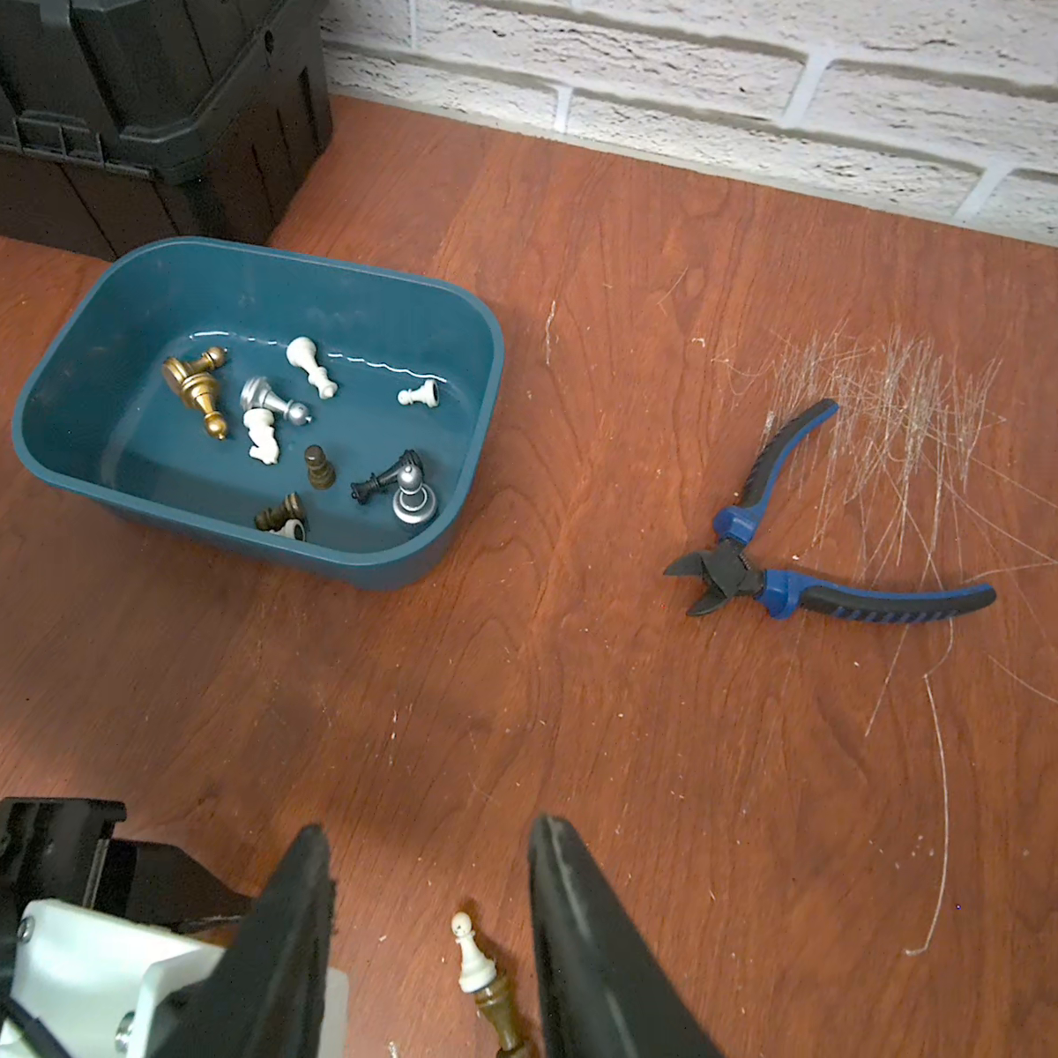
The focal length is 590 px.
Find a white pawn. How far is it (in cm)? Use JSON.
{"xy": [300, 354], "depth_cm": 37.5}
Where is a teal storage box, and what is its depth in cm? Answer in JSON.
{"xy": [111, 438], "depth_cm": 37.0}
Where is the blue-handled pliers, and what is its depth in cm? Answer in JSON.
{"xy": [781, 589], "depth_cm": 28.9}
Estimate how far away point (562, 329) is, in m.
0.396
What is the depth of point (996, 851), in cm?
25.7
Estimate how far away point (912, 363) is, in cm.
36.8
